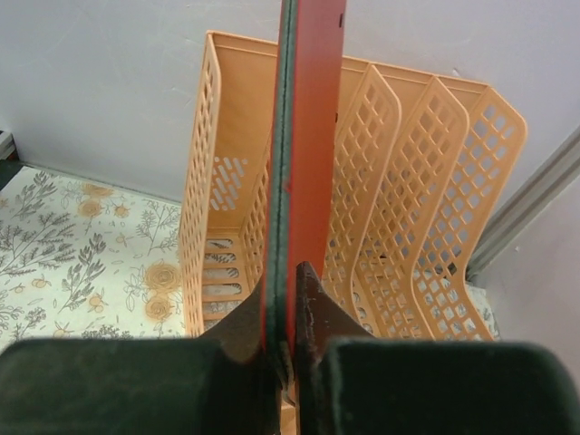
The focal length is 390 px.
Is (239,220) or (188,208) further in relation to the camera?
(239,220)

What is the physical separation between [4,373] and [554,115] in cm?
57.3

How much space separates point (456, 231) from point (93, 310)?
43.2 cm

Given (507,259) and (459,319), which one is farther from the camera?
(507,259)

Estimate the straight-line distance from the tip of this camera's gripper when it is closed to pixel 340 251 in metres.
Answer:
0.302

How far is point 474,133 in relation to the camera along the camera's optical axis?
1.496 feet

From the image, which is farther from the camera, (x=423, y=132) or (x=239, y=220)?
(x=239, y=220)

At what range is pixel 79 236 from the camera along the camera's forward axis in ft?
1.564

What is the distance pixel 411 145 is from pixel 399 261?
0.139m

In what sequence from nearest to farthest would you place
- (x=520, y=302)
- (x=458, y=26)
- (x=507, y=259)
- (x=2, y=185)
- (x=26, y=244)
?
1. (x=458, y=26)
2. (x=26, y=244)
3. (x=2, y=185)
4. (x=520, y=302)
5. (x=507, y=259)

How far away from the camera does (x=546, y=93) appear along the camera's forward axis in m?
0.452

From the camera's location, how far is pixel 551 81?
441 mm

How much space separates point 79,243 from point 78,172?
0.561 feet

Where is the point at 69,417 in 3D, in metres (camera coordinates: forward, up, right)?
(0.030, -0.015, -0.017)

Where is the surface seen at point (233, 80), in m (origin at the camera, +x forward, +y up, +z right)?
(0.368, 0.129, -0.053)

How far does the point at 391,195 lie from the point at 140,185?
0.370 meters

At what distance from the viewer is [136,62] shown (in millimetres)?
463

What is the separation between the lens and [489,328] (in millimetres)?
570

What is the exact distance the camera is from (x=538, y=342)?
0.494 m

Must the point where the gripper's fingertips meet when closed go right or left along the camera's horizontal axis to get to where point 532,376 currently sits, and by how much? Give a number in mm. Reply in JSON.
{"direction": "right", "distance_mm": 20}

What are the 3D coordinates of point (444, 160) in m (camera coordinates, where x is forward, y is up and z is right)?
(0.405, 0.059, 0.160)

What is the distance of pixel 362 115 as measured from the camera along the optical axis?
0.405 meters

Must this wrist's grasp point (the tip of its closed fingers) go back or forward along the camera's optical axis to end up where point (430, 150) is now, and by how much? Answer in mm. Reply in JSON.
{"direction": "forward", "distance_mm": 273}

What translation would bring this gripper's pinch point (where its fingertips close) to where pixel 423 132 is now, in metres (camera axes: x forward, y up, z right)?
(0.282, 0.113, 0.148)

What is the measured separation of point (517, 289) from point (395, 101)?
0.365 m

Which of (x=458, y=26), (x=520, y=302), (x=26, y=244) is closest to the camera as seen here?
(x=458, y=26)

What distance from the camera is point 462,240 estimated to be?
48.8 cm
